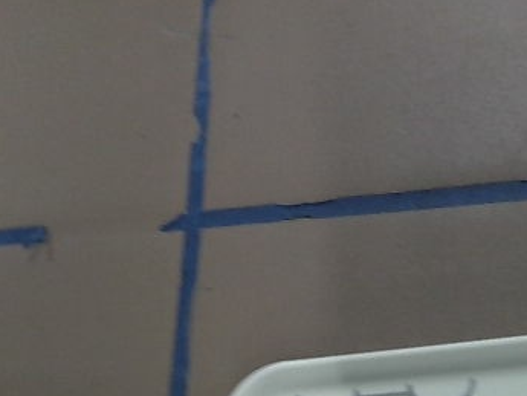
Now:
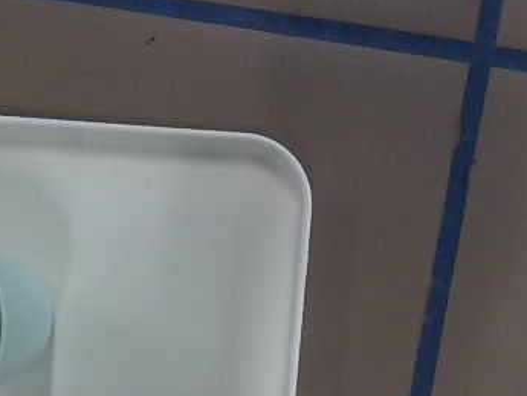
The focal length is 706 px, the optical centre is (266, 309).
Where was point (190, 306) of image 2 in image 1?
out of view
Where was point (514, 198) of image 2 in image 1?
out of view
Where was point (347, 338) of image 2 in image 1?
out of view
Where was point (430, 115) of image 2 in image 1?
out of view
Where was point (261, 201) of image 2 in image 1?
out of view
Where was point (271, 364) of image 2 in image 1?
out of view
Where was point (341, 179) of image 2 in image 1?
out of view
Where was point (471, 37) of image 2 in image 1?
out of view
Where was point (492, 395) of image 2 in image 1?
out of view
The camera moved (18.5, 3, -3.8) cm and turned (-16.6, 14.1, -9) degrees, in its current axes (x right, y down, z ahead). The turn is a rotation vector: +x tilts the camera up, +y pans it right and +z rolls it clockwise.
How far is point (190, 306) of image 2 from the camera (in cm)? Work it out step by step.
Same point in image 1: out of view, so can't triangulate
Depth by eye: about 34.5 cm
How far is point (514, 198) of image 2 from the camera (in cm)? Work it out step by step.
Same point in image 1: out of view, so can't triangulate
Depth by eye: about 33.9 cm
